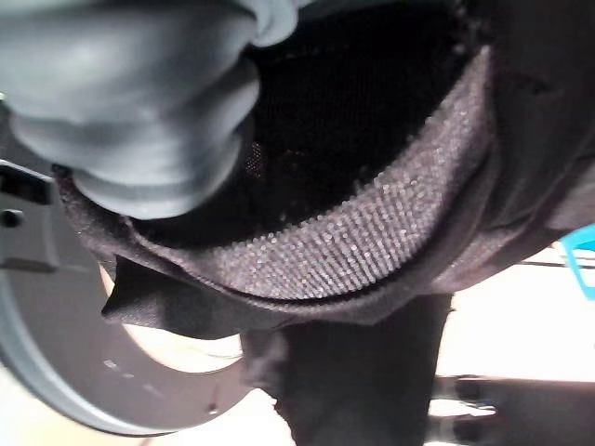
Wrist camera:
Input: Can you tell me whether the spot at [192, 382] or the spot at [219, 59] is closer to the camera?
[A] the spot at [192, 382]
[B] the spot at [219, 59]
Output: B
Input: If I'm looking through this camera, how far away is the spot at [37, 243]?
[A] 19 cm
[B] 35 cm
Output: A
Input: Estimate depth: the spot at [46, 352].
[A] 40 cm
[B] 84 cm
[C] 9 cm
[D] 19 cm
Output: D
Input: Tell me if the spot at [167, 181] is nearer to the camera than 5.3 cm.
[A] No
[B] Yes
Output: A
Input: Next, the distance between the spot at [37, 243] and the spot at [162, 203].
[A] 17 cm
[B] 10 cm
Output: A
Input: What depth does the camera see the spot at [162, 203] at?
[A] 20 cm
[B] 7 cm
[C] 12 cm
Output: B
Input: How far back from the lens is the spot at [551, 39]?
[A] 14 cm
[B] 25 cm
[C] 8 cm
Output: C
